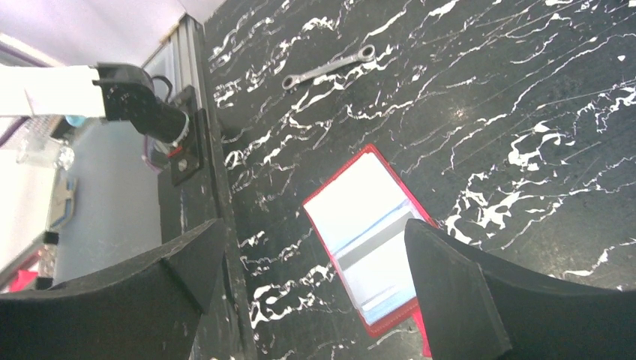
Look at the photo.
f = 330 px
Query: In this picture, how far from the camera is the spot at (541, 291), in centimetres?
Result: 6.1 centimetres
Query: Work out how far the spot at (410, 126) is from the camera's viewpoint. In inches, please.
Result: 13.0 inches
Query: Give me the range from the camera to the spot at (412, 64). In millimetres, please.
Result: 352 millimetres
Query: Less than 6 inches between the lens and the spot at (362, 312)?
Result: no
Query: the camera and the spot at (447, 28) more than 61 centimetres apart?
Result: no
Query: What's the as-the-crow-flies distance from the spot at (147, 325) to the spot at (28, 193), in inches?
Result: 41.2 inches
